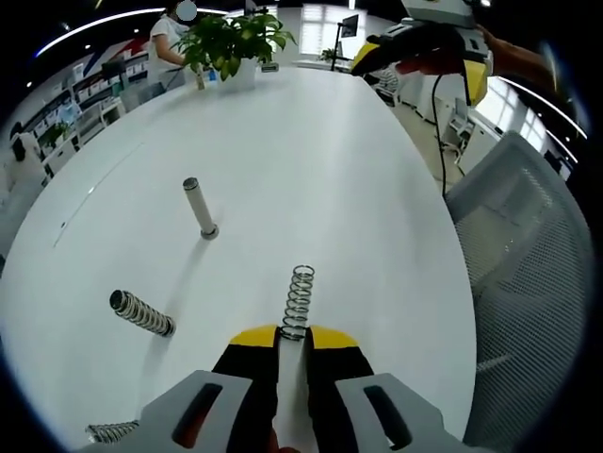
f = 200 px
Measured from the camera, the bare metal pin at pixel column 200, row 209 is 0.137 m away.
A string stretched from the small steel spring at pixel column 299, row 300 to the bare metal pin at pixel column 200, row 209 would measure 0.099 m.
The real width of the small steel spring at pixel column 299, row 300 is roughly 0.015 m.
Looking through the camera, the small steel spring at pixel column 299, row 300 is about 0.132 m away.
